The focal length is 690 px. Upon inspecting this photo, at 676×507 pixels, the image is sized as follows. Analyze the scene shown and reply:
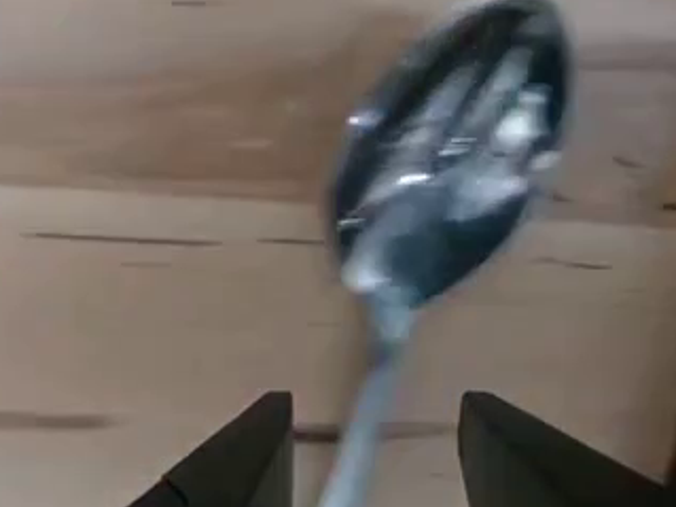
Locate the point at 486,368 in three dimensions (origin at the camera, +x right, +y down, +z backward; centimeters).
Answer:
(3.3, 2.6, -15.5)

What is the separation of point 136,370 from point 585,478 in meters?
0.10

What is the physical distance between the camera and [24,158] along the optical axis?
12.6cm

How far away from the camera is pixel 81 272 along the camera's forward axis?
13.3cm

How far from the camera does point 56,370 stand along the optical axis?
13.7 cm

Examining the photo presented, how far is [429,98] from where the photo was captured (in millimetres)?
129

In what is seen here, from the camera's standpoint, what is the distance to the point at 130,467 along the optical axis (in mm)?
146

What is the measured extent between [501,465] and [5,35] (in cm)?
10.8

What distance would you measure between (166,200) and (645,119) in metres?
0.10

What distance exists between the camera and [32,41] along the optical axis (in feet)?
0.40

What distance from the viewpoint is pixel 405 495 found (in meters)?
0.16

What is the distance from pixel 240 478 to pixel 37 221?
0.261 ft

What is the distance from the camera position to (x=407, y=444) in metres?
0.16

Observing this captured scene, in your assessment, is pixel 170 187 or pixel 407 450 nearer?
pixel 170 187

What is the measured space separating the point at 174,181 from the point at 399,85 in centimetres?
4.6

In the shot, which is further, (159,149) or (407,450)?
(407,450)

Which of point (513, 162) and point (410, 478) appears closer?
point (513, 162)

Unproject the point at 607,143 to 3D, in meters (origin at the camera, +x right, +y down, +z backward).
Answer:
(0.056, -0.023, -0.146)

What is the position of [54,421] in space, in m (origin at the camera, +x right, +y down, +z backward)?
(-0.060, 0.035, -0.140)

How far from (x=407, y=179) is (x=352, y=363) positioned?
1.68 inches

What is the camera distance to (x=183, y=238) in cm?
13.5
